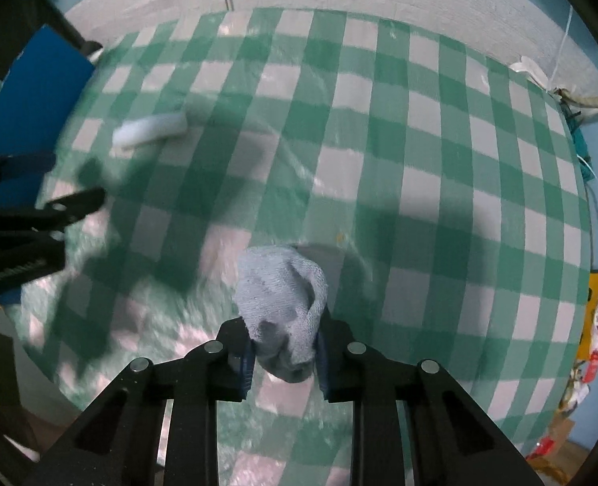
<question>Estimate the camera's range to the spot at (x=430, y=96). Tell me briefly.</question>
<answer>I'd say 14.8cm.</answer>
<question>How far is the spot at (x=256, y=391) from the spot at (x=173, y=300)? Tell me briefly.</question>
<answer>It's about 7.4cm.</answer>
<question>Which object lies further away from the lens, the spot at (x=256, y=391) or the spot at (x=436, y=140)? Tell me briefly.</question>
<answer>The spot at (x=436, y=140) is further away.</answer>
<question>For this image, determine the depth of the spot at (x=83, y=247). Tell me briefly.</question>
<answer>Roughly 13.8cm.</answer>
<question>Tell me the distance between the spot at (x=83, y=247) and the spot at (x=139, y=141). Tell me briefly.</question>
<answer>approx 9.6cm</answer>
<question>Camera-wise, the spot at (x=139, y=141) or the spot at (x=271, y=351), which is closer? Tell me briefly.</question>
<answer>The closer one is the spot at (x=271, y=351).</answer>
<question>How far back from the lens is the spot at (x=173, y=300)? Tell me briefly.</question>
<answer>It's roughly 13.5cm from the lens.</answer>
